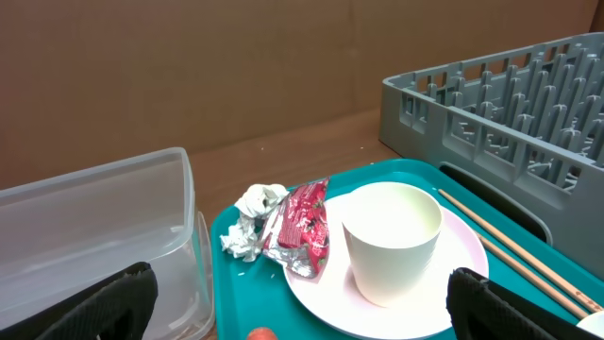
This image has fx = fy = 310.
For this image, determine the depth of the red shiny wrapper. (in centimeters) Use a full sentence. The red shiny wrapper appears at a camera distance of 30.1 centimetres.
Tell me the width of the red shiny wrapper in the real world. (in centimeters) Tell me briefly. Edge to edge, the red shiny wrapper spans 6.4 centimetres.
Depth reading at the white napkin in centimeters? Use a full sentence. The distance between the camera and the white napkin comes out to 33.8 centimetres.
